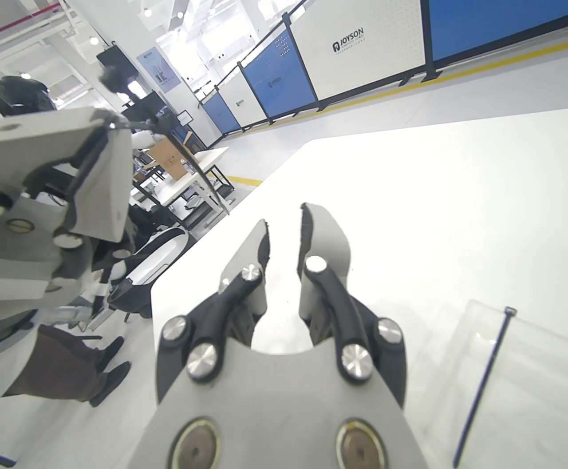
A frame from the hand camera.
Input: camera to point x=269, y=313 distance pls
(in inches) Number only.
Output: 10.3
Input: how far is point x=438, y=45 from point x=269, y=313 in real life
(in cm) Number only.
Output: 249.9
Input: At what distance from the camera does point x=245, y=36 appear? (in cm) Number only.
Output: 424.8
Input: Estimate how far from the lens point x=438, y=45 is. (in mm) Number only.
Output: 1672
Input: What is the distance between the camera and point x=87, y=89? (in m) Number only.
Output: 3.811
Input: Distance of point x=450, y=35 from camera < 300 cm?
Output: yes
